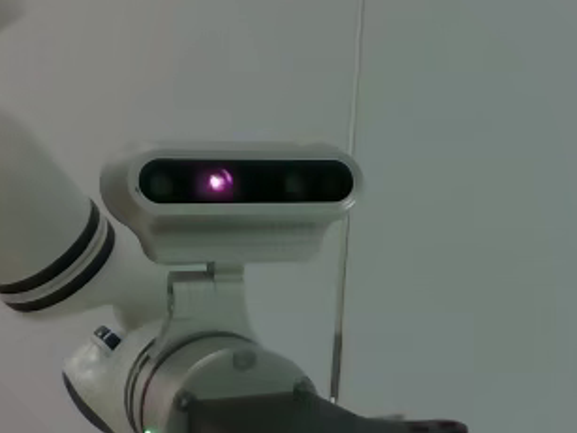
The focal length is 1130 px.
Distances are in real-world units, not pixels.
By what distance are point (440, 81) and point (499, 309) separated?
0.155 meters

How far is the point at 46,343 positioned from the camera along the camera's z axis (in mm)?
732

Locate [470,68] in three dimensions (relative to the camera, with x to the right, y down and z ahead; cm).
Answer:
(11.8, -9.7, 74.0)

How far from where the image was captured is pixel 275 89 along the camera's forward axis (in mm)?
732

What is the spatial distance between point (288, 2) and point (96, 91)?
0.130 metres

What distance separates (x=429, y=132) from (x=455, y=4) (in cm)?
8.4

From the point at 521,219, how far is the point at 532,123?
64mm

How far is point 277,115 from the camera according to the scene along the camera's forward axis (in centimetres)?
73.3

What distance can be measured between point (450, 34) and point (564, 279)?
0.179 meters

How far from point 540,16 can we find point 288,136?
0.601 ft

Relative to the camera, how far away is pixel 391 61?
0.737 meters

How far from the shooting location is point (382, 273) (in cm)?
74.0

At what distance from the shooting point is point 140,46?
0.727 m

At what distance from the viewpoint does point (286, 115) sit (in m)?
0.733

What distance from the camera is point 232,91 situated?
731mm

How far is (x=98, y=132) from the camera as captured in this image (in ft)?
2.385

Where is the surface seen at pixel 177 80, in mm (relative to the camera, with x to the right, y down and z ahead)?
(-68, -84, 729)

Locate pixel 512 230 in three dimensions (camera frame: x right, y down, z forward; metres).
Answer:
(0.148, 0.009, 0.746)
